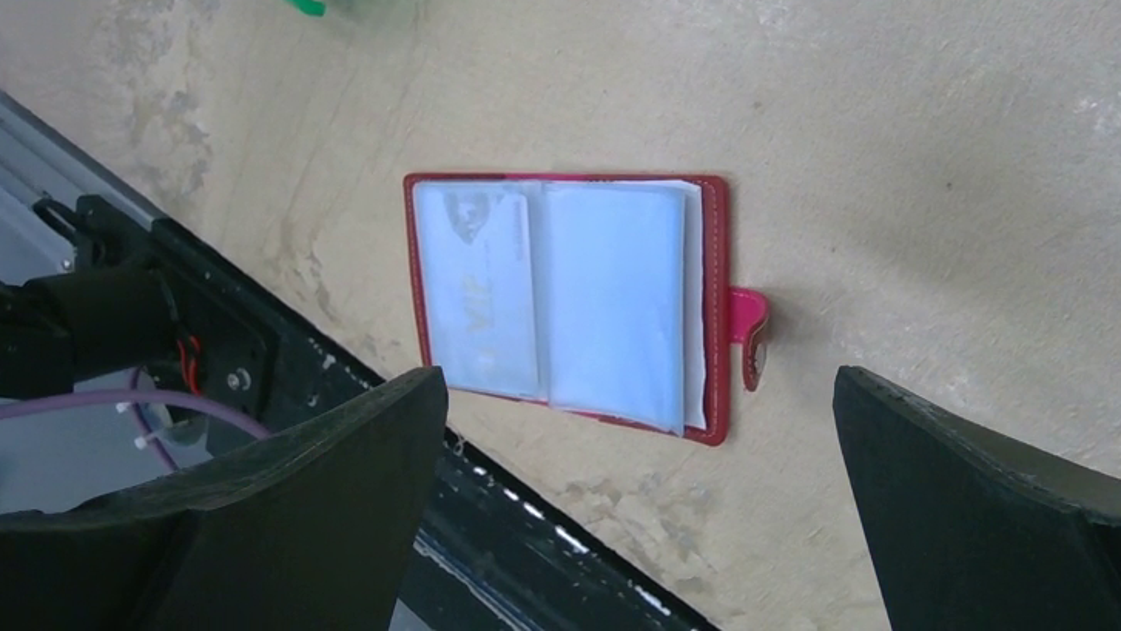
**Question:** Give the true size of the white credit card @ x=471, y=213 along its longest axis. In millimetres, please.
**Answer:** Probably 94 mm.

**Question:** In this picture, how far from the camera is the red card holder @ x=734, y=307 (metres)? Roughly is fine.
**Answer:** The depth is 0.25 m.

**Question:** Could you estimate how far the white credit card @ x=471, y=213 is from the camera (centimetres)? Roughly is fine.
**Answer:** Roughly 29 cm from the viewpoint.

